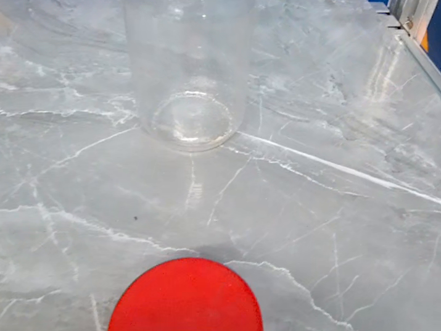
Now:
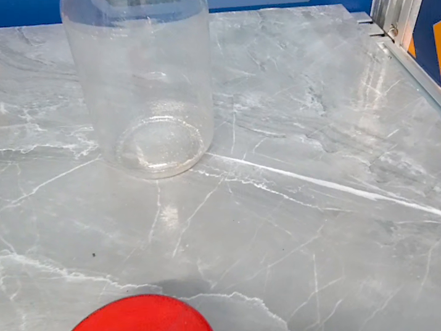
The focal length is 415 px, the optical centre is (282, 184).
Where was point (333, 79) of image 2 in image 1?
[353, 69]
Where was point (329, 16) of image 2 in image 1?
[349, 5]
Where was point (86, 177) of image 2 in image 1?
[124, 145]
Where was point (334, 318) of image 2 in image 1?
[351, 291]
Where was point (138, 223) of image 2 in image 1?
[175, 192]
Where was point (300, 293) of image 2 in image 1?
[322, 266]
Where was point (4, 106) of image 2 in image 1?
[41, 69]
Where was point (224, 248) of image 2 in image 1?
[254, 221]
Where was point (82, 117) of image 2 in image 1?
[117, 85]
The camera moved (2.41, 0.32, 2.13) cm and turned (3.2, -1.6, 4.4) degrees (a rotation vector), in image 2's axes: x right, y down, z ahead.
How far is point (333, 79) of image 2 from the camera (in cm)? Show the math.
Same point in image 1: (353, 69)
Lens distortion: small, but non-square pixels can throw off triangulation
Depth ≈ 35.4 cm
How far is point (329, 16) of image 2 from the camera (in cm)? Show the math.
Same point in image 1: (349, 5)
Lens distortion: small, but non-square pixels can throw off triangulation
Depth ≈ 43.7 cm
